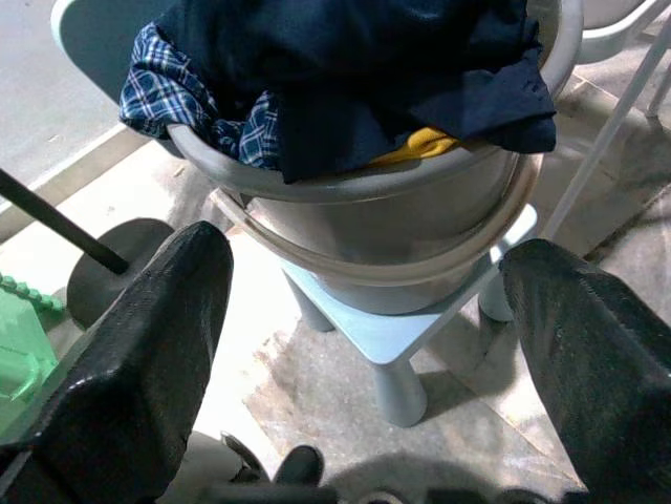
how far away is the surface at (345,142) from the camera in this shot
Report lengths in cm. 22.6 cm
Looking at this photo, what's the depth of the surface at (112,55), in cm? 42.4 cm
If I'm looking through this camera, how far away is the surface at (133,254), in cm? 100.5 cm
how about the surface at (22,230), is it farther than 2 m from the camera no
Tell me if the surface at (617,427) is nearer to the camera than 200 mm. yes
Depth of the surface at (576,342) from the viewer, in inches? 2.9 in
